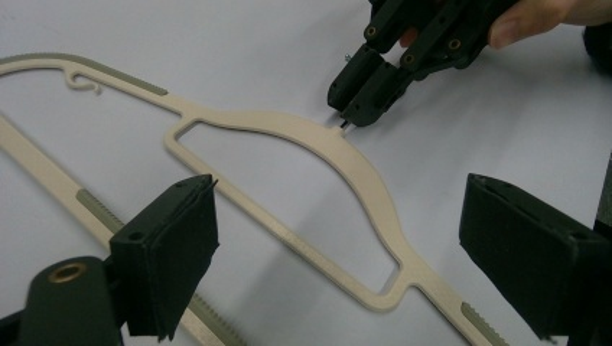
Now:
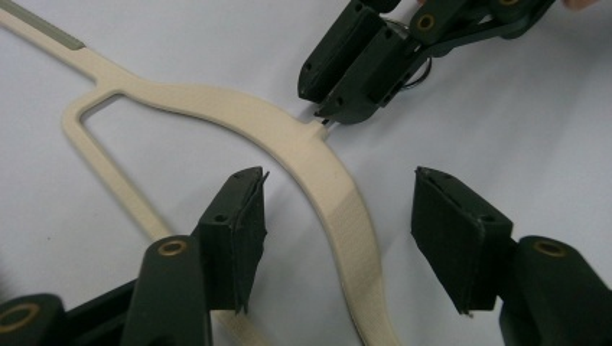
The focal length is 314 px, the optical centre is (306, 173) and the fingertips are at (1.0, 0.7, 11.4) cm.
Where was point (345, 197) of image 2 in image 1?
[364, 171]
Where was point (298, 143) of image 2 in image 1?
[326, 140]
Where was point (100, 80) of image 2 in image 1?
[184, 113]
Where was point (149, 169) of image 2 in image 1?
[229, 167]
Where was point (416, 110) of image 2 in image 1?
[408, 118]
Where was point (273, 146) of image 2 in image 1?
[310, 143]
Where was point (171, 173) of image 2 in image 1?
[245, 169]
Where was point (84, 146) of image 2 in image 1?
[184, 155]
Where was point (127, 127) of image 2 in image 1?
[208, 142]
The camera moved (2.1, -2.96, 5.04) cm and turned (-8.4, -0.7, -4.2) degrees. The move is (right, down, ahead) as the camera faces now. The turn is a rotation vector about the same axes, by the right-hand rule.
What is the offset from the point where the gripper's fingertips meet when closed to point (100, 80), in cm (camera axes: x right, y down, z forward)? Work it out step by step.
Match in image 1: (184, 113)
Lens distortion: small
Without the rotation = (184, 113) rotated by (8.4, 0.7, 4.2) degrees = (190, 55)
Shift in x = 190 - 100 = 90 px
Pixels from centre = 190 - 306 = -116 px
Depth = (focal length * move right - pixels from centre * move ahead) / shift = (314 * 2.1 - (-116) * 5.04) / 90 = (659.4 - (-584.64)) / 90 = 1244.04 / 90 = 13.8 cm
Right of the camera = (x - centre x) * depth / focal length = (100 - 306) * 13.8 / 314 = -9.1 cm
Down from the camera = (y - centre y) * depth / focal length = (80 - 173) * 13.8 / 314 = -4.1 cm
From the fingertips = (right, down, depth) - fingertips = (-9.1, -4.1, 13.8) - (1.0, 0.7, 11.4) = (-10.1, -4.8, 2.4) cm
Would the fingertips close on that exact spot? no
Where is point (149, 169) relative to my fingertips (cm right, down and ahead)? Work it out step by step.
Match in image 1: (229, 167)
Lens distortion: small
Without the rotation = (229, 167) rotated by (8.4, 0.7, 4.2) degrees = (234, 115)
Shift in x = 234 - 149 = 85 px
Pixels from centre = 234 - 306 = -72 px
Depth = (focal length * move right - pixels from centre * move ahead) / shift = (314 * 2.1 - (-72) * 5.04) / 85 = (659.4 - (-362.88)) / 85 = 1022.28 / 85 = 12.0 cm
Right of the camera = (x - centre x) * depth / focal length = (149 - 306) * 12.0 / 314 = -6.0 cm
Down from the camera = (y - centre y) * depth / focal length = (169 - 173) * 12.0 / 314 = -0.2 cm
From the fingertips = (right, down, depth) - fingertips = (-6.0, -0.2, 12.0) - (1.0, 0.7, 11.4) = (-7.0, -0.9, 0.6) cm
Would the fingertips close on that exact spot? no
